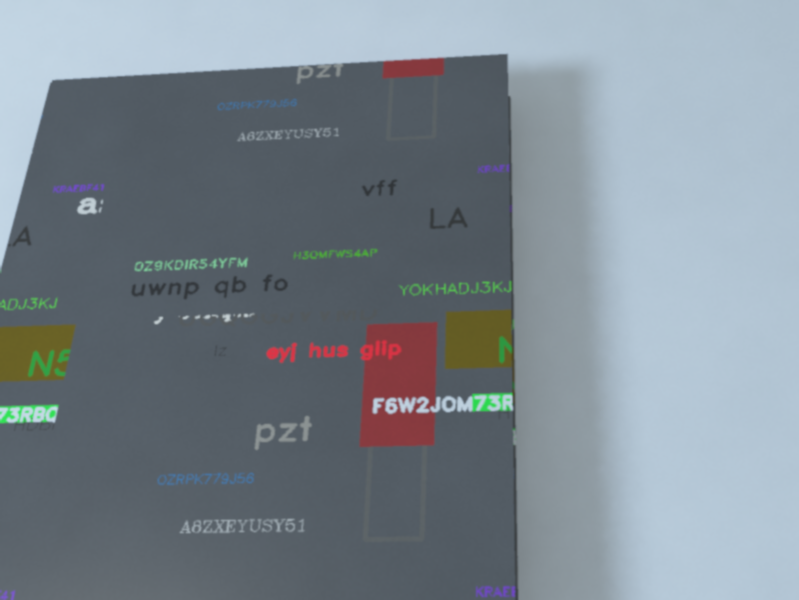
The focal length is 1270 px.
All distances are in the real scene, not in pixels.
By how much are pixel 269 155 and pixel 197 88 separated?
1.45 inches

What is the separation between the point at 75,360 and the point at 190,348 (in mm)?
30

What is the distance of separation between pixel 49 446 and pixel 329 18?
0.572 feet

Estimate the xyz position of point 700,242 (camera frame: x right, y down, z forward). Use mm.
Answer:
(82, -16, 345)

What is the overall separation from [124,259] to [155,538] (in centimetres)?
8.3

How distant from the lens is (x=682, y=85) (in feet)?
1.24

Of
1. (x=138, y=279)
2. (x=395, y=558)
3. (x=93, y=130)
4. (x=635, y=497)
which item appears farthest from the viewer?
(x=93, y=130)

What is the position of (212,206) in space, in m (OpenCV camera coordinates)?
(-0.051, -0.026, 0.348)

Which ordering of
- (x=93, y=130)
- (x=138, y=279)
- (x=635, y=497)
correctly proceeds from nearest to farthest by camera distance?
(x=635, y=497) → (x=138, y=279) → (x=93, y=130)

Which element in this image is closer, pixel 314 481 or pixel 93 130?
pixel 314 481

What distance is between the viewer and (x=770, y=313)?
32.9 cm

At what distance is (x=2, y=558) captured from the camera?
0.29 metres

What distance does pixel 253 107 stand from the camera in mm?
367

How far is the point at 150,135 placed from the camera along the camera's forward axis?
1.200 feet

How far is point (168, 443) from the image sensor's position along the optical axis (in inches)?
12.08

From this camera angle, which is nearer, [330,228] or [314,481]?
[314,481]

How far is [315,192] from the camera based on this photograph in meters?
0.35

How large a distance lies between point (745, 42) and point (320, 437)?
0.18 meters

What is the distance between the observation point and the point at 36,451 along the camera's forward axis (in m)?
0.31

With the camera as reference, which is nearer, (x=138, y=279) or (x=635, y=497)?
(x=635, y=497)

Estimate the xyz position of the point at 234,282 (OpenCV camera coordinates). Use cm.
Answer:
(-4.3, -0.5, 33.2)

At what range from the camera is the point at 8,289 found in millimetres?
340

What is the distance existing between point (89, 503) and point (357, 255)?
9.2 cm
